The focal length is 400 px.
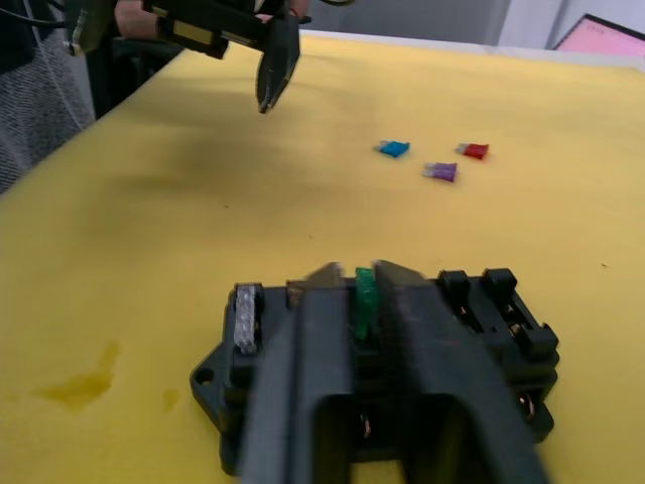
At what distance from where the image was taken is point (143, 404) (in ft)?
0.369

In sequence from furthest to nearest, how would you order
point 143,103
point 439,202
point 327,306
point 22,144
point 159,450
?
point 22,144, point 143,103, point 439,202, point 159,450, point 327,306

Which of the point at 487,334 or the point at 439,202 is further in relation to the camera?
the point at 439,202

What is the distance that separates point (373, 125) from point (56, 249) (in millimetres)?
202

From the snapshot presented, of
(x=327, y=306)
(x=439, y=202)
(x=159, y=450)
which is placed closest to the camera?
(x=327, y=306)

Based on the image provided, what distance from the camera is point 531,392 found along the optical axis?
0.112 metres

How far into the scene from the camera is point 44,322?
133 mm

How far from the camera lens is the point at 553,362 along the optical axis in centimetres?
10.9

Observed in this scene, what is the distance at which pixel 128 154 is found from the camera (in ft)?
0.744

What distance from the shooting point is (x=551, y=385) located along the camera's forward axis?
4.35 inches

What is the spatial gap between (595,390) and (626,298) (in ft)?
0.171

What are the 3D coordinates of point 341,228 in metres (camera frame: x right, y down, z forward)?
(0.008, -0.004, 0.182)

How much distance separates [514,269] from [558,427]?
0.067m

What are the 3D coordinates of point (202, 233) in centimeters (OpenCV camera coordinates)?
(-5.3, -0.1, 17.4)

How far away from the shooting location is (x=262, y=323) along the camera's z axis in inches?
4.18

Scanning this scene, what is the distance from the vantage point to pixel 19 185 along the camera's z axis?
19.7 cm

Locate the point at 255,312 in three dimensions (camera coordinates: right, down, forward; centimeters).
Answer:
(-1.8, 2.0, 10.6)

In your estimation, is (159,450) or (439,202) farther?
(439,202)

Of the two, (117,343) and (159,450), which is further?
(117,343)

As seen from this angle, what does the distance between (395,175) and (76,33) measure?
15.9cm

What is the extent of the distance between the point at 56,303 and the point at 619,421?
0.185 m

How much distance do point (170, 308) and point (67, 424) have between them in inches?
1.77

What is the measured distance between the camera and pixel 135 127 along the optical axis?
255mm
